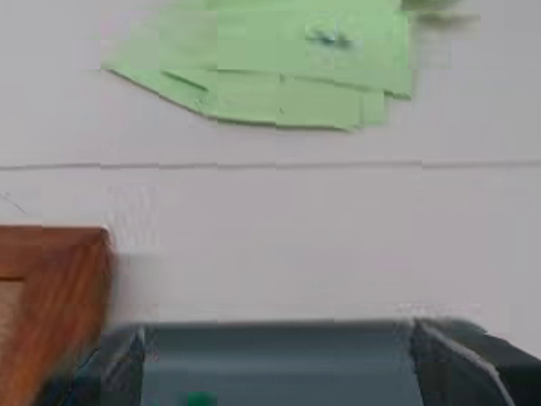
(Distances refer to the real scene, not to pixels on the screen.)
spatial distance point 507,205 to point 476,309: 49 mm
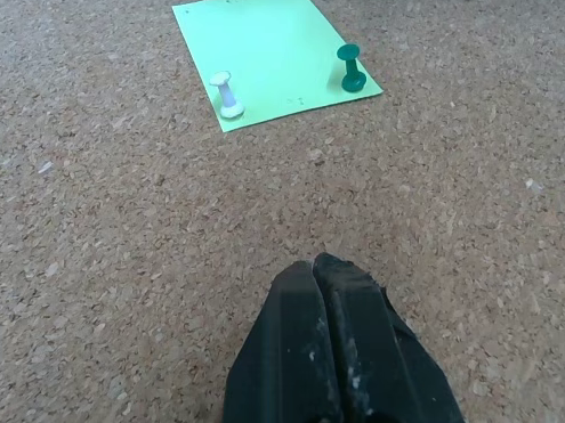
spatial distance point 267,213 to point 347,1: 108 mm
